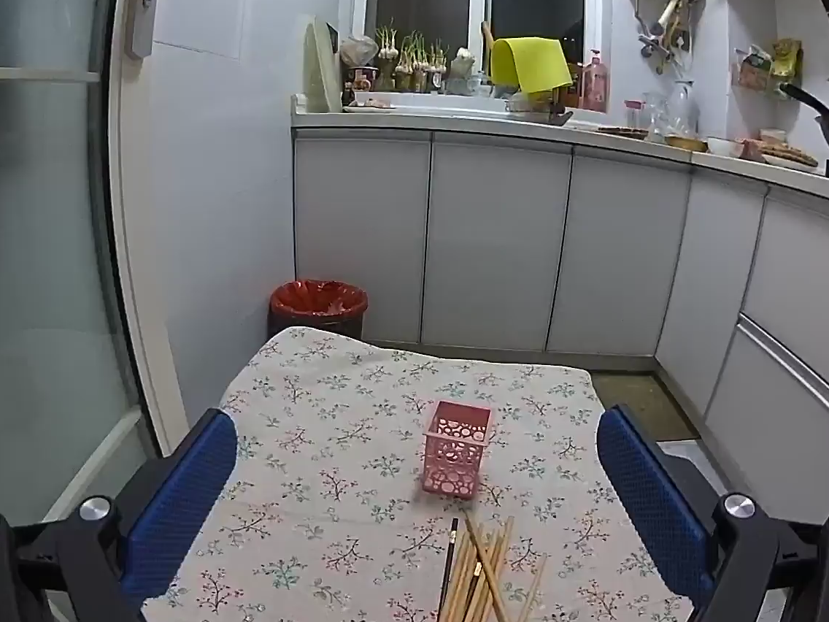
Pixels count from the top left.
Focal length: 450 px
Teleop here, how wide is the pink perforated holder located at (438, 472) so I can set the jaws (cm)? 6.6 cm.
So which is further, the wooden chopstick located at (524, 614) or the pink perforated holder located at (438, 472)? The pink perforated holder.
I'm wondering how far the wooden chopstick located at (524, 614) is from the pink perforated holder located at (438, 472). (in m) 0.206 m.
